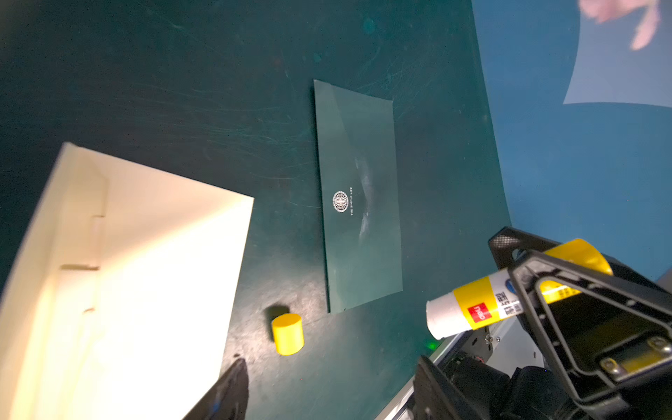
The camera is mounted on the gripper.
How far off is the glue stick seen at <484, 302> from the hand's fingertips? Tell me briefly.
Looks like 11 cm.
How far apart sideways are the gripper tips and the yellow cap seen at <288, 327>, and in what direction? Tell me briefly.
Maybe 4 cm to the left.
how far left or right do the fingers have to go to be in line with the cream envelope seen at <117, 303>
Tell me briefly.
Just about 15 cm to the left.
